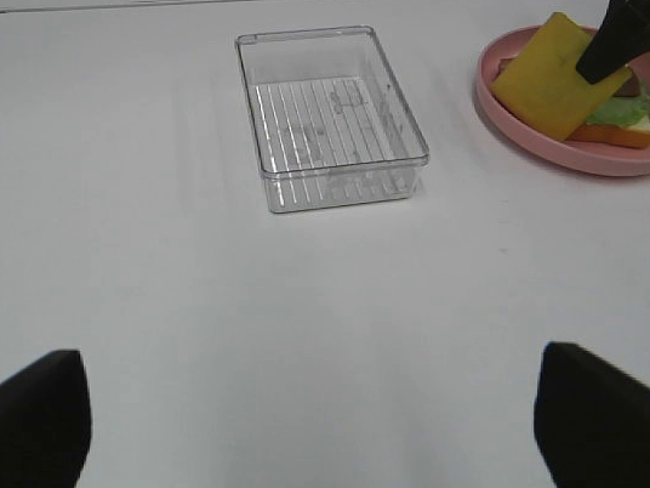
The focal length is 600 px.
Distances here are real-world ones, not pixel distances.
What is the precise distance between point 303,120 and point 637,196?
0.977 ft

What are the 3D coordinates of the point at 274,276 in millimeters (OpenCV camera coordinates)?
(-38, 24, 445)

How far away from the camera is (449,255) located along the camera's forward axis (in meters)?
0.467

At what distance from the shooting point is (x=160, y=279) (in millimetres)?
436

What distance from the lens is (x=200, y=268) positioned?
1.458 feet

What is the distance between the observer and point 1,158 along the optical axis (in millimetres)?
505

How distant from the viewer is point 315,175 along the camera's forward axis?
455 millimetres

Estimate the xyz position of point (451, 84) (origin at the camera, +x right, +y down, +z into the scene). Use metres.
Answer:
(0.128, -0.162, 0.608)

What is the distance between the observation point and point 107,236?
0.459m

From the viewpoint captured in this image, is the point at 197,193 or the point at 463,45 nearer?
the point at 197,193

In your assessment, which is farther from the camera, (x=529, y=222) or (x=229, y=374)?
(x=529, y=222)

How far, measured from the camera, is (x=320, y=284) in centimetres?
44.2

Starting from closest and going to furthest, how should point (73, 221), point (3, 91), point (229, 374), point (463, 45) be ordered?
point (229, 374) → point (73, 221) → point (3, 91) → point (463, 45)

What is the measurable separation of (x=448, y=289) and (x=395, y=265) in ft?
0.139

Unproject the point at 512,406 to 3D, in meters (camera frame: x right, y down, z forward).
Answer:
(0.120, 0.103, 0.390)

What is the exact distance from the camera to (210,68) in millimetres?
603

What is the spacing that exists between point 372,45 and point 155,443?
15.78 inches

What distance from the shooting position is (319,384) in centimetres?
39.1

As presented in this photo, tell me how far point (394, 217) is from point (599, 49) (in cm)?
21.0

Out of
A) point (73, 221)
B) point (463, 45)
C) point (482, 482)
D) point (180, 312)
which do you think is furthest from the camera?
point (463, 45)

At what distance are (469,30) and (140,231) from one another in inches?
17.15

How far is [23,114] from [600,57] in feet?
1.638

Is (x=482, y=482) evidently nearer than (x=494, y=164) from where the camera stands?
Yes
